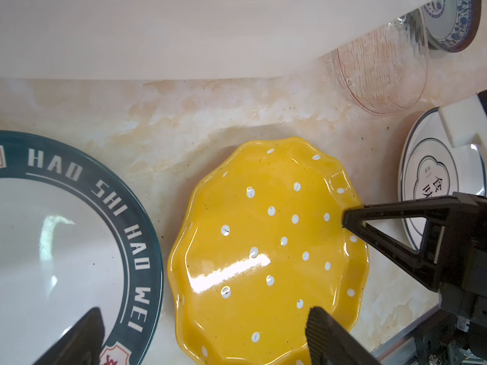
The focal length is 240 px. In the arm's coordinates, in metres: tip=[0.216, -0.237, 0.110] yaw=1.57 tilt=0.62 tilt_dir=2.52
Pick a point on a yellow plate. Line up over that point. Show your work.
Yellow plate: pixel (266, 257)
Where the gripper would land: (162, 258)
Gap right in the image ≈ 0.092 m
Gap up in the image ≈ -0.011 m
Image right, in the arm's axes = (cos(yaw), sin(yaw)) = (cos(1.57), sin(1.57)) = (0.001, 1.000)
Image up, in the arm's axes = (-sin(yaw), cos(yaw)) = (-1.000, 0.001)
Move = gap right · image right + gap up · image up = 0.092 · (0.001, 1.000) + (-0.011) · (-1.000, 0.001) = (0.011, 0.092) m
Goal = tip + move = (0.216, -0.237) + (0.011, 0.092) = (0.227, -0.145) m
Distance to move = √(0.011² + 0.092²) = 0.093 m
Lined up before the move (within 0.02 m)? 0.093 ≥ 0.02, so no
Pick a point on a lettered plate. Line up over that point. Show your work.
Lettered plate: pixel (9, 235)
Where the gripper would land: (162, 258)
Gap right in the image ≈ -0.092 m
Gap up in the image ≈ 0.019 m
Image right, in the arm's axes = (cos(yaw), sin(yaw)) = (cos(1.57), sin(1.57)) = (0.001, 1.000)
Image up, in the arm's axes = (-sin(yaw), cos(yaw)) = (-1.000, 0.001)
Move = gap right · image right + gap up · image up = -0.092 · (0.001, 1.000) + 0.019 · (-1.000, 0.001) = (-0.019, -0.092) m
Goal = tip + move = (0.216, -0.237) + (-0.019, -0.092) = (0.197, -0.329) m
Distance to move = √((-0.019)² + (-0.092)²) = 0.094 m
Lined up before the move (within 0.02 m)? 0.094 ≥ 0.02, so no
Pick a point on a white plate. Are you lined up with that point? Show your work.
White plate: pixel (438, 169)
Where the gripper would land: (162, 258)
Gap right in the image ≈ 0.350 m
Gap up in the image ≈ 0.066 m
Image right, in the arm's axes = (cos(yaw), sin(yaw)) = (cos(1.57), sin(1.57)) = (0.001, 1.000)
Image up, in the arm's axes = (-sin(yaw), cos(yaw)) = (-1.000, 0.001)
Move = gap right · image right + gap up · image up = 0.350 · (0.001, 1.000) + 0.066 · (-1.000, 0.001) = (-0.066, 0.350) m
Goal = tip + move = (0.216, -0.237) + (-0.066, 0.350) = (0.150, 0.113) m
Distance to move = √((-0.066)² + 0.350²) = 0.356 m
Lined up (within 0.02 m)? 0.356 ≥ 0.02, so no
